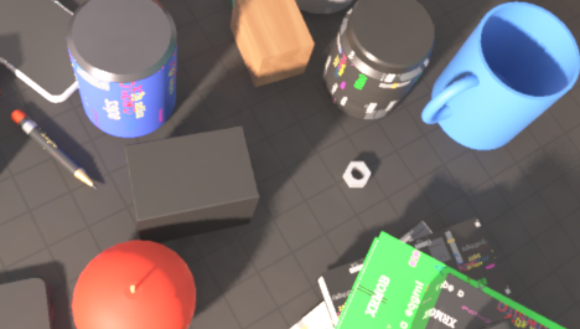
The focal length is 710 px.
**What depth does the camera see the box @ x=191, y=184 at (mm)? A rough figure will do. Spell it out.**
Five hundred six millimetres.

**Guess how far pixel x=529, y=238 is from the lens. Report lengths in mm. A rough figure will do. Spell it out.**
Six hundred thirteen millimetres.

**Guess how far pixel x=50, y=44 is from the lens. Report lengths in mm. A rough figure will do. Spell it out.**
Five hundred ninety-eight millimetres.

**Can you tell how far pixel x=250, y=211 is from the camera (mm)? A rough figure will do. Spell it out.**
Five hundred forty-five millimetres.

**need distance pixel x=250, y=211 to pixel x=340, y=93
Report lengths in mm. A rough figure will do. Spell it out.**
One hundred thirty-two millimetres.

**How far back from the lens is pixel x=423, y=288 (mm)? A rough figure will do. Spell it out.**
Five hundred thirty-one millimetres.

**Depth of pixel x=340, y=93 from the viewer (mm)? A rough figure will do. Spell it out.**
Six hundred millimetres.

